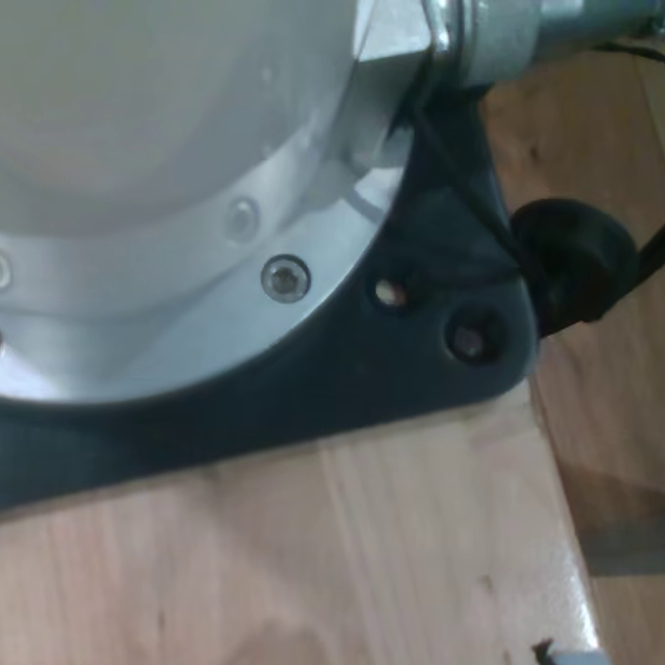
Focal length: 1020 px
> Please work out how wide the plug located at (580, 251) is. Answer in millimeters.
20 mm
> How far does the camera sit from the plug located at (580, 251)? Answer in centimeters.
19 cm
